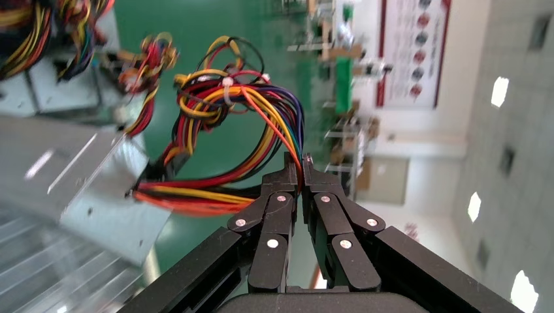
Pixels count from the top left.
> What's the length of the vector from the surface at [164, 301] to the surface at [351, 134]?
165.0 in
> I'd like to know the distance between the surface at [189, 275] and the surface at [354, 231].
2.2 in
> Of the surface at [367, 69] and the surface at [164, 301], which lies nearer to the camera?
The surface at [164, 301]
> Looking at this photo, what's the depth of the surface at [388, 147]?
173.8 in
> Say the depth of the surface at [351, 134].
161.5 in
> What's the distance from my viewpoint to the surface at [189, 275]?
3.1 in
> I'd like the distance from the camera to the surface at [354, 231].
4.0 in
